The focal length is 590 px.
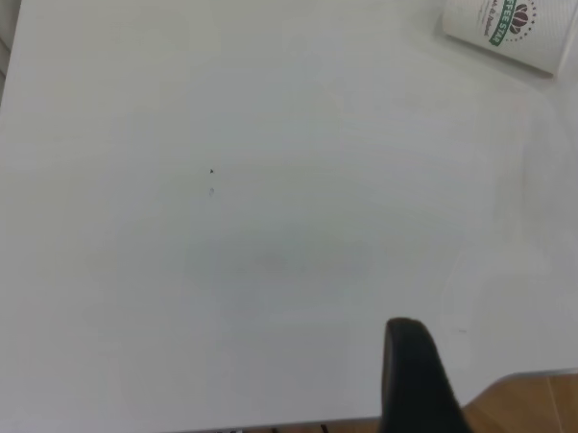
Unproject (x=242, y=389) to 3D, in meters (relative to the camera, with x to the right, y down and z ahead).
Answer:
(-0.037, 0.136, 0.462)

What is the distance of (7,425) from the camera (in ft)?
1.514

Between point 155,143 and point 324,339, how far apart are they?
25.3cm

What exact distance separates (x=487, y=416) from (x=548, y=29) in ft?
3.315

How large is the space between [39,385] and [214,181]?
0.226 metres

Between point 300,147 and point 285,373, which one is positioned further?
point 300,147

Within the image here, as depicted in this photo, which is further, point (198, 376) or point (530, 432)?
point (530, 432)

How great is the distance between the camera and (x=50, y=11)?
0.666m

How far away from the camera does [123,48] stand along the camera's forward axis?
634 millimetres

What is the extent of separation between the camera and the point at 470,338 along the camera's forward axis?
46.8 centimetres

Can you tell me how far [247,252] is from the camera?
1.690 ft

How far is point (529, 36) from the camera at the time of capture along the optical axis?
516mm

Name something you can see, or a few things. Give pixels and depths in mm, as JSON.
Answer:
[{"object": "cup", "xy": [518, 23], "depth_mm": 526}]

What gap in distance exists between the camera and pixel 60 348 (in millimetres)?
487

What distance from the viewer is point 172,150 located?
22.43 inches

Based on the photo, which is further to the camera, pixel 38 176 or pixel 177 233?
pixel 38 176

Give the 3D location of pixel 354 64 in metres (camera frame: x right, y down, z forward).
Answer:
(0.067, -0.155, 0.603)

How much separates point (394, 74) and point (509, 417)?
979 mm
